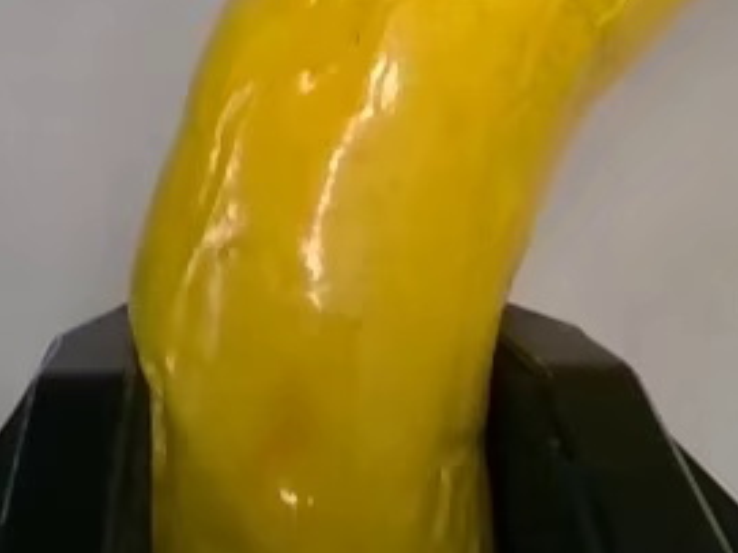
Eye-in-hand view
**Question:** how far the spot at pixel (x=415, y=330) from the spot at pixel (x=137, y=295)
[A] 2 cm
[B] 4 cm
[C] 9 cm
**Answer:** [A]

**Question:** How far is the spot at pixel (x=415, y=330) from me, looking through this camera?
[A] 28 cm
[B] 7 cm
[C] 4 cm
[D] 14 cm
**Answer:** [B]

**Question:** Tell me the distance between the camera and the spot at pixel (x=137, y=295).
[A] 14 cm
[B] 8 cm
**Answer:** [B]

**Question:** Can you estimate how far the spot at pixel (x=172, y=380) is from the spot at pixel (x=469, y=69)?
[A] 3 cm
[B] 1 cm
**Answer:** [A]

